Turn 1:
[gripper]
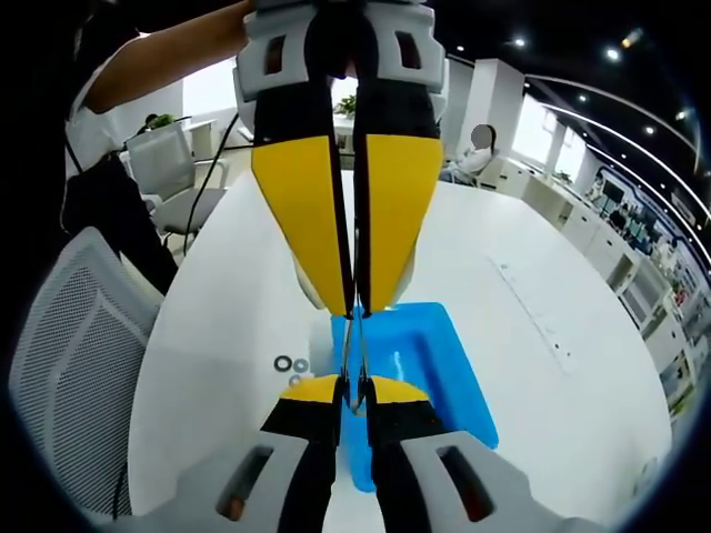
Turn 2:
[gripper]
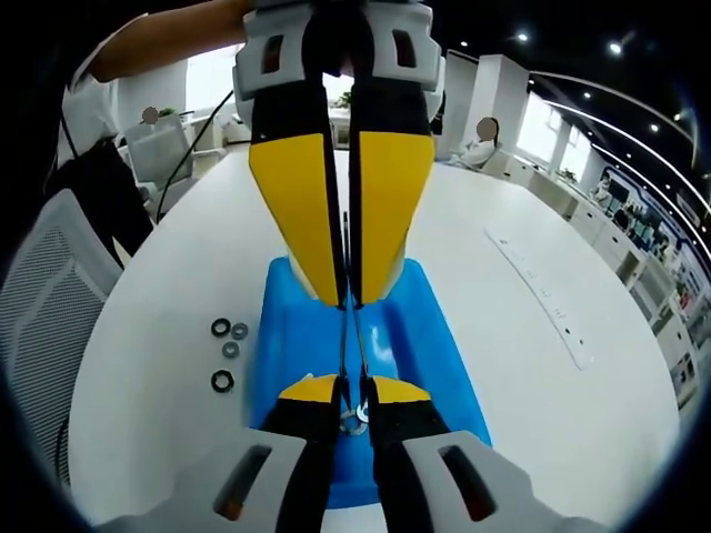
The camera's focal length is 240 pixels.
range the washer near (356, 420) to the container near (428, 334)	80 mm
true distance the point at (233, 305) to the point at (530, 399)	297 mm
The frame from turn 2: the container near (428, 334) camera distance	162 mm
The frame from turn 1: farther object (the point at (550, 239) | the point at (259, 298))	the point at (550, 239)
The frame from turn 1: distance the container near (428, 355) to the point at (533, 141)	5331 mm
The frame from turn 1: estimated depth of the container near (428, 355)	246 mm
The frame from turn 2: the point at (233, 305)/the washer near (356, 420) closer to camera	the washer near (356, 420)
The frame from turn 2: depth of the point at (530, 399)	153 mm
